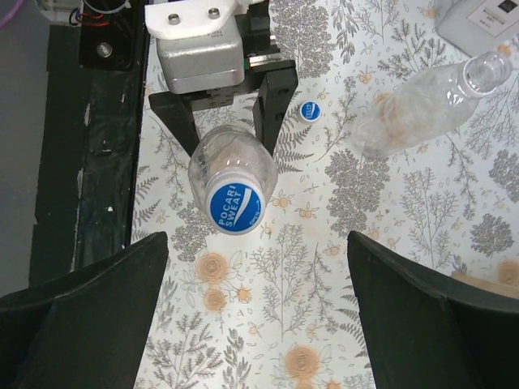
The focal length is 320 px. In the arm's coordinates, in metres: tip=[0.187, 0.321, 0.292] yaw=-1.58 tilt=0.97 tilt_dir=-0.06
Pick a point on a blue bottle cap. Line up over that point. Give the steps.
Blue bottle cap: pixel (235, 202)
Spot straight below the gripper: (245, 232)
Error right in the image ≈ -0.010 m
Error up in the image ≈ 0.017 m
Image right, in the arm's axes = (cos(yaw), sin(yaw)) = (cos(-1.58), sin(-1.58)) = (-0.009, -1.000)
Image up, in the arm's axes = (-sin(yaw), cos(yaw)) = (1.000, -0.009)
Move = error right × image right + error up × image up = -0.010 × (-0.009, -1.000) + 0.017 × (1.000, -0.009) = (0.017, 0.010) m
Target = tip + move = (0.187, 0.321) + (0.017, 0.010) = (0.204, 0.331) m
Length of the move = √(0.017² + 0.010²) = 0.01972 m
Lined up to begin with (within 0.02 m)? 0.01972 < 0.02, so yes
